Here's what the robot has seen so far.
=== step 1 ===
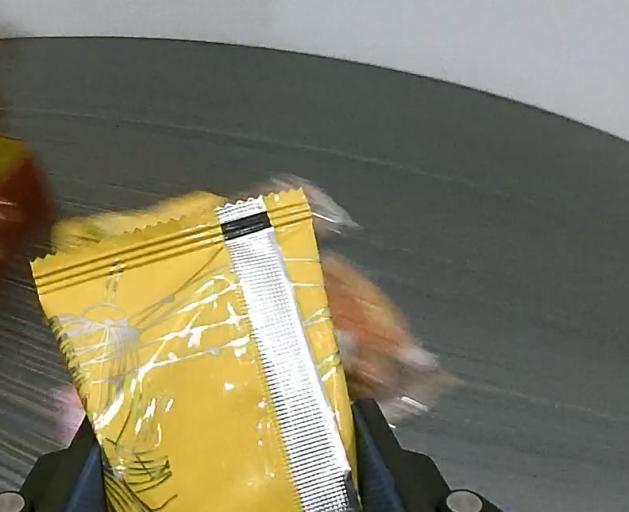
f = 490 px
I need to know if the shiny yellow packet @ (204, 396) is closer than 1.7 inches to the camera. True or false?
False.
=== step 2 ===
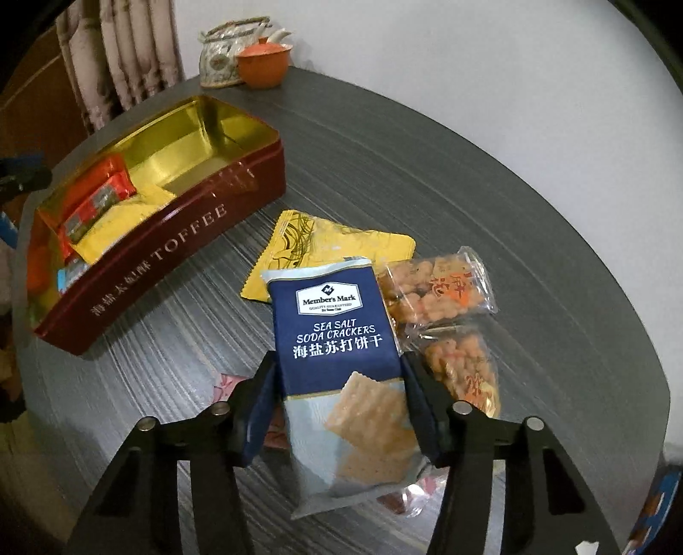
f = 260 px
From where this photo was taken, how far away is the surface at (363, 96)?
12.3 inches.
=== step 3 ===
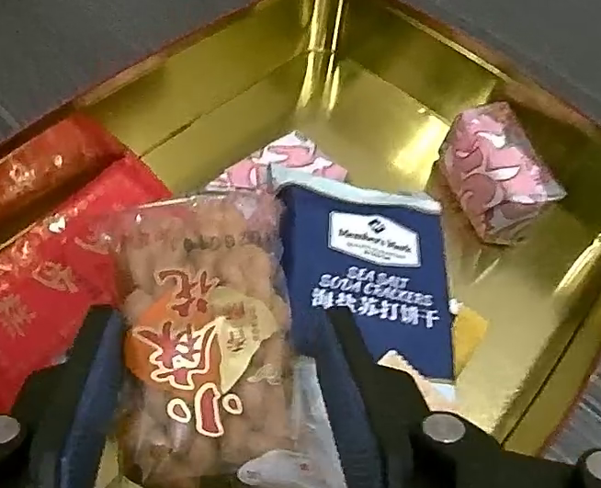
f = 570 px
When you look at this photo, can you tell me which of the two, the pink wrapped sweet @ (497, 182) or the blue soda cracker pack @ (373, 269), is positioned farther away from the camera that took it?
The pink wrapped sweet.
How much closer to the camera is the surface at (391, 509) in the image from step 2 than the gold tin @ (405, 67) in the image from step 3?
6.2 inches.
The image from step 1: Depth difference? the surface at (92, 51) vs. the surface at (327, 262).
7.5 inches.
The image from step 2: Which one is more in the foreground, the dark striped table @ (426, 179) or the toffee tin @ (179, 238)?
The toffee tin.
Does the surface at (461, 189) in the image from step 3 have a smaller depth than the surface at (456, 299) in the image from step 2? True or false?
False.
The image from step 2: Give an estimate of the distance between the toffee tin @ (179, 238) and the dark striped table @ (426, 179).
8.6 inches.
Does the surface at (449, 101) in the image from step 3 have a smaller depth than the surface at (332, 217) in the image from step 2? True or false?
False.
